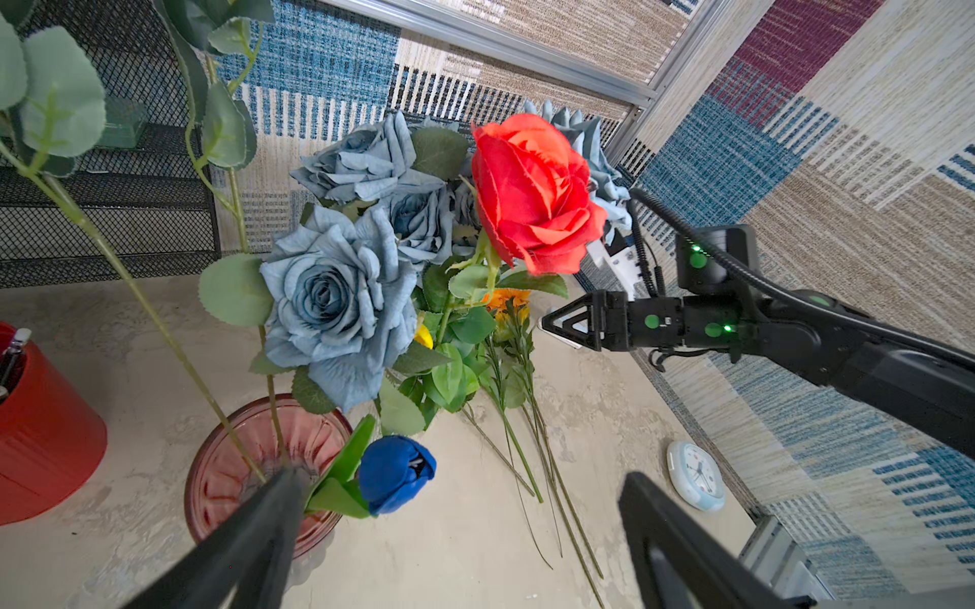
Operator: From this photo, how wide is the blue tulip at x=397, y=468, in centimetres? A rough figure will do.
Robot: 4
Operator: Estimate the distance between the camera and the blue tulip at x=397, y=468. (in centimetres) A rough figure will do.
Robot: 17
